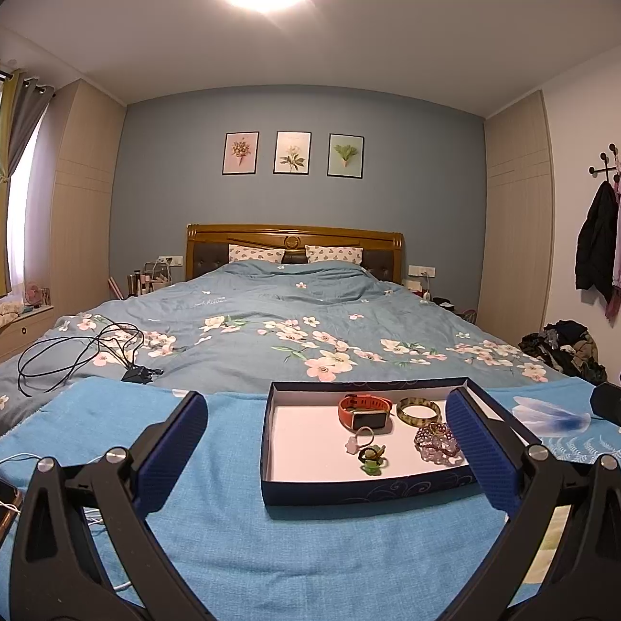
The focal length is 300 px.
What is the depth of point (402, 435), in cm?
32.2
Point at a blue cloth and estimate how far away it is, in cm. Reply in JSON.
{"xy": [366, 552], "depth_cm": 16.3}
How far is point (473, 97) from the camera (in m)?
1.891
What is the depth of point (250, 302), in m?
1.123
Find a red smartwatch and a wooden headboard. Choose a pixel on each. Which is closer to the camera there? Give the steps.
Red smartwatch: at (371, 412), depth ~ 33.0 cm
Wooden headboard: at (207, 240), depth ~ 224.8 cm
Comparison: 33.0 < 224.8
Closer: red smartwatch
